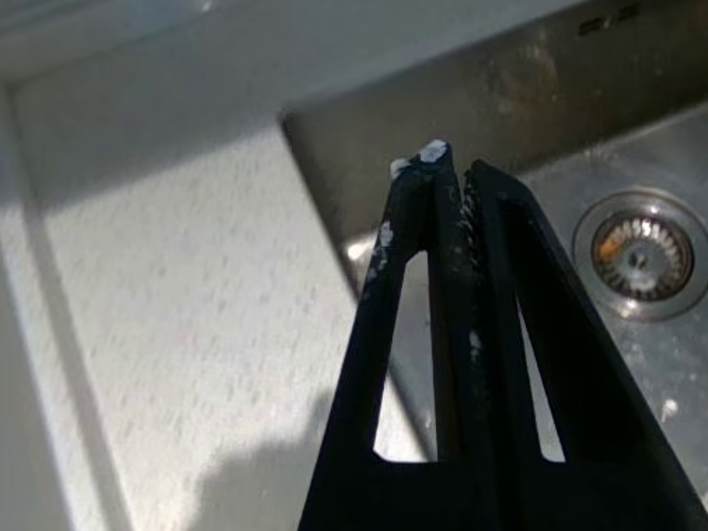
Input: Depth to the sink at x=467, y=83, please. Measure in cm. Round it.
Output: 62 cm
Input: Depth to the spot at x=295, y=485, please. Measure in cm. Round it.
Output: 49 cm
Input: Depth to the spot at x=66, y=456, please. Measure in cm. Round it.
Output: 50 cm
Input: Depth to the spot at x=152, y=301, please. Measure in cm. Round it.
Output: 54 cm
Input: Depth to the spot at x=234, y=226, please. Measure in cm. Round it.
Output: 56 cm
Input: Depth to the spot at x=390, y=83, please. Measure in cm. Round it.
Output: 60 cm
